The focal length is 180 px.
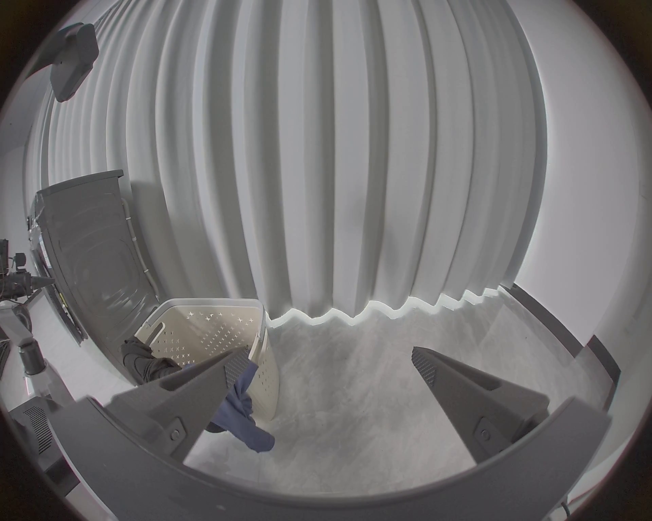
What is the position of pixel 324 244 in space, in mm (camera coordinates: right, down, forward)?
(-6, -69, 737)

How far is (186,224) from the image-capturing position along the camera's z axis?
658 mm

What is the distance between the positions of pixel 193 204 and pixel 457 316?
4.788 ft

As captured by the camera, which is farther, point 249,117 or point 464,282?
point 464,282

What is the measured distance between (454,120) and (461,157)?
0.167 m

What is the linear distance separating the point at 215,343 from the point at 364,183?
806mm

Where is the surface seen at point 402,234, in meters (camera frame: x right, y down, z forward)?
(0.333, -0.112, 0.734)

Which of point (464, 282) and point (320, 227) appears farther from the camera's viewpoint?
point (464, 282)

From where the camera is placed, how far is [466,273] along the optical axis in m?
0.828

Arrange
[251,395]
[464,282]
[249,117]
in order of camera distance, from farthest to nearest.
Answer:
[464,282] → [249,117] → [251,395]

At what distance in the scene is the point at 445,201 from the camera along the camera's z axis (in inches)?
26.96

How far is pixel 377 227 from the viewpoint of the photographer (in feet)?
2.433

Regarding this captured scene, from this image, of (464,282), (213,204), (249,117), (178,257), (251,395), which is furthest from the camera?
(464,282)

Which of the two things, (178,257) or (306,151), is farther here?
(178,257)

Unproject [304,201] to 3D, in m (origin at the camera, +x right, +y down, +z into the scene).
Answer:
(-0.080, -0.216, 0.629)

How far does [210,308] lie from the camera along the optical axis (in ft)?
1.605

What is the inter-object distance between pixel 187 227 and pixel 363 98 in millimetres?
879

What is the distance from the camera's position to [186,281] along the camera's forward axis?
73.6 cm

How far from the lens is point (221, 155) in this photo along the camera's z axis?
554 millimetres

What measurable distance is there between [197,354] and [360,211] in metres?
0.844

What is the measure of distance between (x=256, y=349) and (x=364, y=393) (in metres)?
0.448

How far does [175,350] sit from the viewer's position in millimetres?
445

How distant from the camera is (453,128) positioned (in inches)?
21.13
